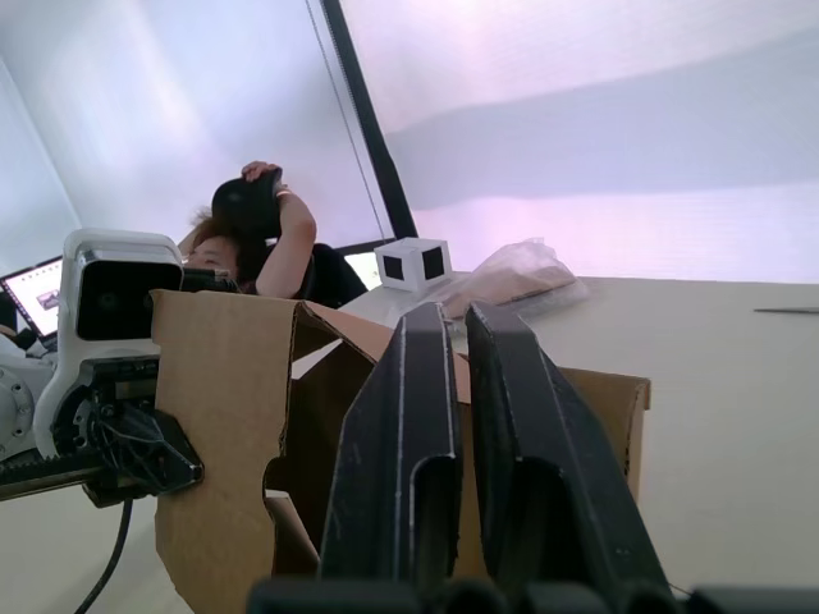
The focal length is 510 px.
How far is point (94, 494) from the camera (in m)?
0.223
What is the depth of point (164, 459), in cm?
17.6
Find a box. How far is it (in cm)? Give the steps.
Position in the image: (413, 265)
Edges: (380, 270), (449, 257)
Span in pixels = sqrt((449 - 380)**2 + (270 - 257)**2) = 70 px
Real span ~ 12.2 cm
Distance = focal length * real span / span in pixels = 510 * 12.2 / 70 = 88.9 cm
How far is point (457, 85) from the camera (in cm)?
81.9
